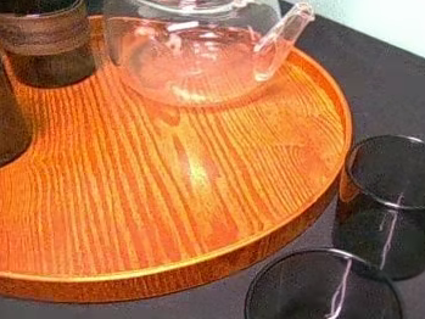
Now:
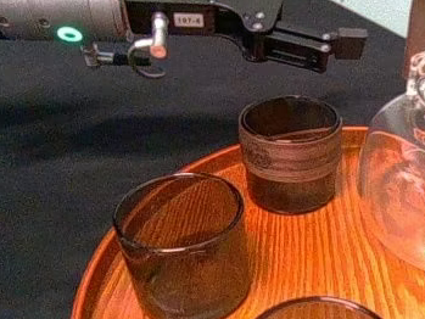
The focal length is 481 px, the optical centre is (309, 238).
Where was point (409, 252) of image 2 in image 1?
[159, 92]
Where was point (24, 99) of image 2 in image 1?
out of view
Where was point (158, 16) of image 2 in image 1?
out of view
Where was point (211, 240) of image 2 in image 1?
out of view
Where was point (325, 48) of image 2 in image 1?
out of view
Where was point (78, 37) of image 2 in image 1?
out of view
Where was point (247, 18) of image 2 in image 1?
out of view
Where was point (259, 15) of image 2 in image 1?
out of view
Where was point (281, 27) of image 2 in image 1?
out of view
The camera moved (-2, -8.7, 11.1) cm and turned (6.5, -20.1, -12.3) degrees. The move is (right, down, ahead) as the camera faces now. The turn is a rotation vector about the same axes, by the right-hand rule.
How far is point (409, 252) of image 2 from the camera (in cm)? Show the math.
Same point in image 1: (159, 92)
Lens distortion: small
Corrected for the turn = (159, 92) rotated by (-6.5, 20.1, 12.3) degrees = (359, 145)
Disparity in y = 145 - 252 = -107 px
Pixels from centre = 145 - 238 = -93 px
Depth = (focal length · move down - pixels from centre · move ahead) / disparity = (481 · (-8.7) - (-93) · 11.1) / (-107) = (-4184.7 - (-1032.3)) / (-107) = -3152.4 / (-107) = 29.5 cm
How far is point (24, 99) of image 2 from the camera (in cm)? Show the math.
Same point in image 1: out of view, so can't triangulate
Estimated depth ≈ 50.2 cm
